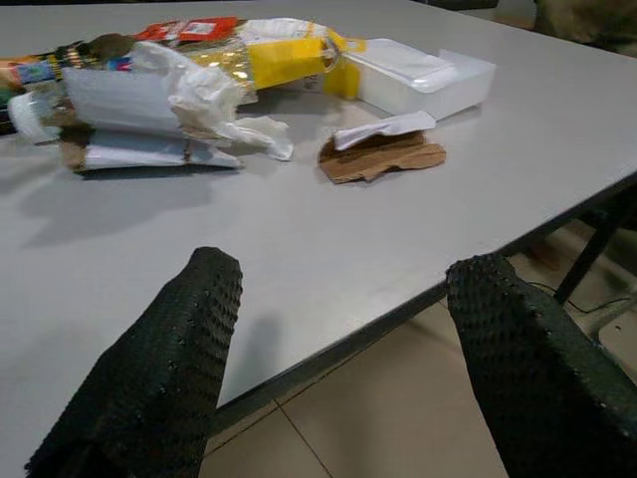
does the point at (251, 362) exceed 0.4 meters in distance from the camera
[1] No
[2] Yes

1

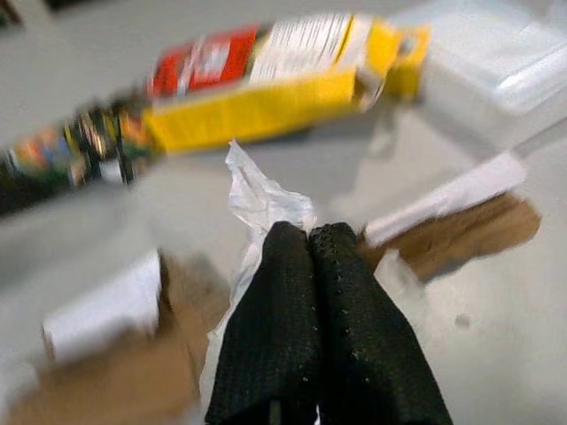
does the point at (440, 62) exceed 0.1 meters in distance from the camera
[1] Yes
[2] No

1

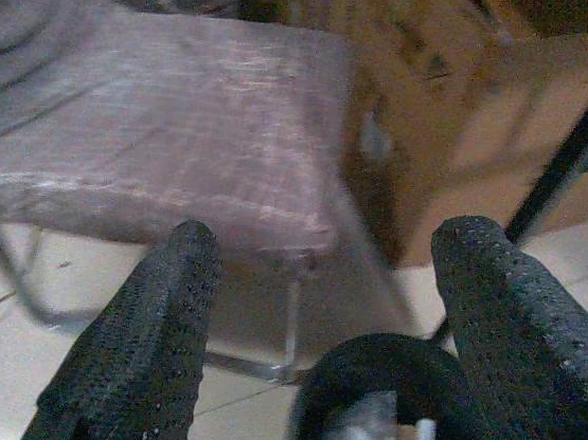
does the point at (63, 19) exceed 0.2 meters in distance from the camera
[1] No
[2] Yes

2

